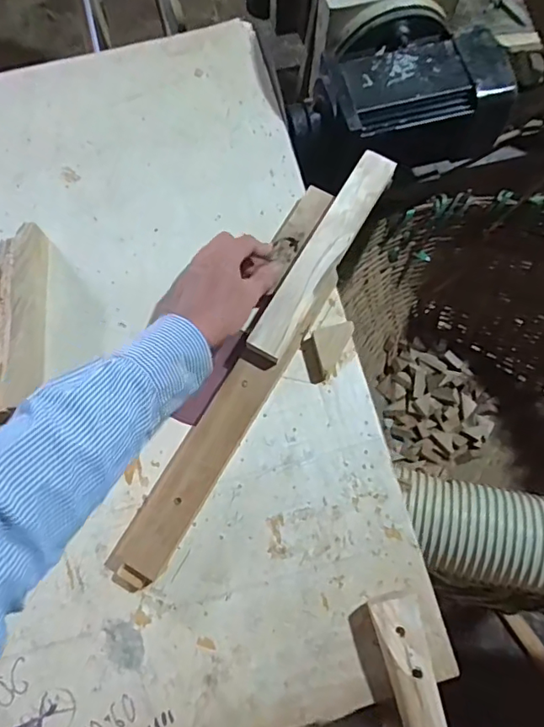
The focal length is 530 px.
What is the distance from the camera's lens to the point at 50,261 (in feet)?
2.022

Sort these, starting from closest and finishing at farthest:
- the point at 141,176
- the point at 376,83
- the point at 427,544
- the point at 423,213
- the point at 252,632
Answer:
the point at 252,632 < the point at 141,176 < the point at 376,83 < the point at 427,544 < the point at 423,213

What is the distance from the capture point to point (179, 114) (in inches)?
26.66

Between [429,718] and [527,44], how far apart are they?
113.5 cm

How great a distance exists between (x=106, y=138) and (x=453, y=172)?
2.279 feet

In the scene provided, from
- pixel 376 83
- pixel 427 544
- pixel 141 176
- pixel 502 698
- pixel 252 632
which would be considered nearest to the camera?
pixel 252 632

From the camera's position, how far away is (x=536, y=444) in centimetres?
137.8

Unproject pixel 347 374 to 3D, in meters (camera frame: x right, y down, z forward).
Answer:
(0.083, 0.013, 0.588)

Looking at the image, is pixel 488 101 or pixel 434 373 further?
pixel 434 373

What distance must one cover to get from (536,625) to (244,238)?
1.297 metres

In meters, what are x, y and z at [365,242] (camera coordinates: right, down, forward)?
(0.204, -0.262, 1.158)

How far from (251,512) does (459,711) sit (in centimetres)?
124.5

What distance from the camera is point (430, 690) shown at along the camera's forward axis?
1.549 feet

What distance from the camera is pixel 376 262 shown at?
1.236 m

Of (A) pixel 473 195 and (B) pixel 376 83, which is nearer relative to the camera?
(B) pixel 376 83

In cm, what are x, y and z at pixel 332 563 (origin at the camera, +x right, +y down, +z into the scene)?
(6.0, 19.9, 53.2)

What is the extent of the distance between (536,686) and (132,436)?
136.2 centimetres

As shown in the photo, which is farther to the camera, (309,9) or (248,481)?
(309,9)

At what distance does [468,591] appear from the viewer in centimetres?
86.6

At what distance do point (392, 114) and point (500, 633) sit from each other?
1254mm

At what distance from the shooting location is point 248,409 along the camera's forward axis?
55.9cm

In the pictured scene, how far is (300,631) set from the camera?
1.685 ft

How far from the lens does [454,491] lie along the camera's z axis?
3.442 ft
